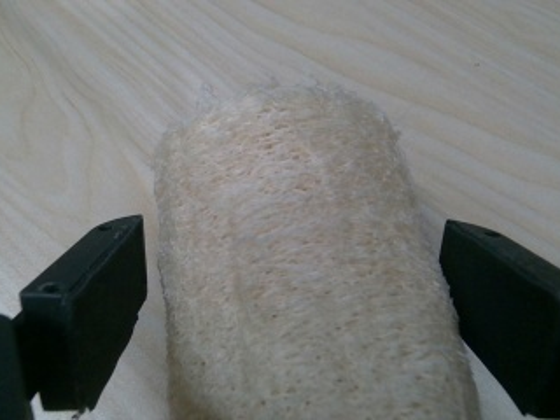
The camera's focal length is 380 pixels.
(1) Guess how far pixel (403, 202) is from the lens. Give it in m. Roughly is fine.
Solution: 0.07 metres
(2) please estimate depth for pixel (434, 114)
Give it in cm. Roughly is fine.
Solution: 16 centimetres
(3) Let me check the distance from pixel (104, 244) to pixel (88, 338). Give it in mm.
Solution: 19 millimetres
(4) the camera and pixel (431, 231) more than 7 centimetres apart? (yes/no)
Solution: Yes
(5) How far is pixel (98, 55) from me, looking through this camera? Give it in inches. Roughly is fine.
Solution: 6 inches
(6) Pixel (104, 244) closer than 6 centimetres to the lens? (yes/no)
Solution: No
